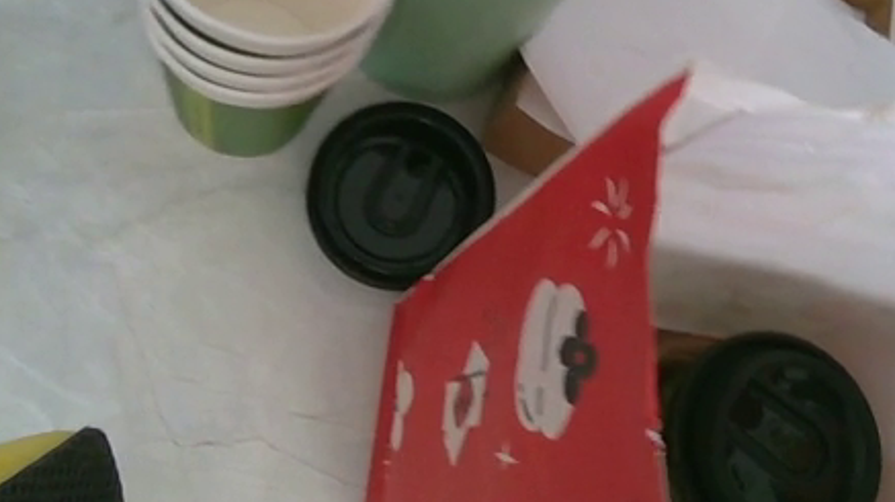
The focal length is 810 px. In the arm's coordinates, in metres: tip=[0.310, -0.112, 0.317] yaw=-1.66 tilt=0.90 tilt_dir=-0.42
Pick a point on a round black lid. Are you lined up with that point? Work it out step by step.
Round black lid: at (402, 185)
Where the gripper would land if lowered straight down: (251, 490)
Gap right in the image ≈ 0.056 m
Gap up in the image ≈ 0.142 m
Image right, in the arm's axes = (cos(yaw), sin(yaw)) = (cos(-1.66), sin(-1.66)) = (-0.089, -0.996)
Image up, in the arm's axes = (-sin(yaw), cos(yaw)) = (0.996, -0.089)
Move = gap right * image right + gap up * image up = 0.056 * (-0.089, -0.996) + 0.142 * (0.996, -0.089) = (0.136, -0.068) m
New position = tip + move = (0.310, -0.112) + (0.136, -0.068) = (0.446, -0.180) m
Distance to move = sqrt(0.136^2 + (-0.068)^2) = 0.152 m
Lined up (within 0.02 m)? 0.152 >= 0.02, so no
